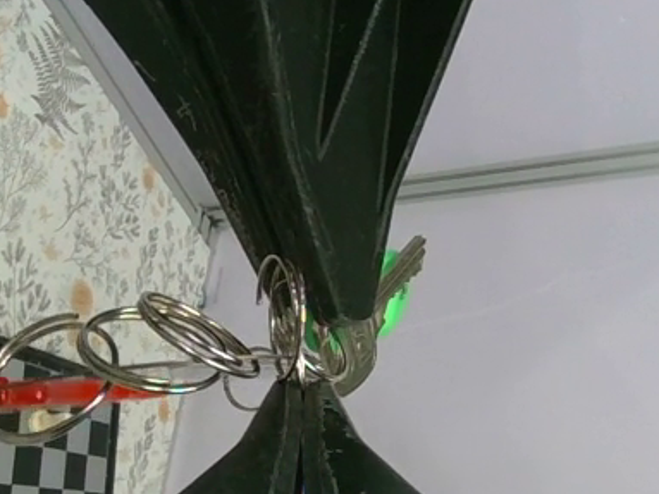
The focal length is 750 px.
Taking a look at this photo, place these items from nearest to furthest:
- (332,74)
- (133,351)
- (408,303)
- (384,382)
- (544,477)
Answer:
(332,74) → (544,477) → (133,351) → (384,382) → (408,303)

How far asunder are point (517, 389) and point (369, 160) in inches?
30.57

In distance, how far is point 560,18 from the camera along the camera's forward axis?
0.873 metres

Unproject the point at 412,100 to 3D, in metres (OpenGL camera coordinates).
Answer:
(0.017, 0.030, -0.159)

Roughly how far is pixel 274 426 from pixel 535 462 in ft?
2.549

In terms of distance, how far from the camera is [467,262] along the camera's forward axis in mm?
1005

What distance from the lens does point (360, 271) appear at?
0.155 metres

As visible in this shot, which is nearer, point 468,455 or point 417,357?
point 468,455

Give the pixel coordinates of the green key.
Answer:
(398, 300)

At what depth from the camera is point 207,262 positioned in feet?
3.566

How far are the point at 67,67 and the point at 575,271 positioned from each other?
651 mm

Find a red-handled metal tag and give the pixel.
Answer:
[18,391]

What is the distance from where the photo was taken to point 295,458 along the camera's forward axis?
0.100 meters

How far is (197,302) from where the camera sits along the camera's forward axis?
103.8cm

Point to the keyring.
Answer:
(174, 336)

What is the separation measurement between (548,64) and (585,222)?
21.5 centimetres

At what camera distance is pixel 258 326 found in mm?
1047

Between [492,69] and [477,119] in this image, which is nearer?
[492,69]

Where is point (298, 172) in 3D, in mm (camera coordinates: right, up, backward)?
(-6, 13, -136)

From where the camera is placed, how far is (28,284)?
699 millimetres
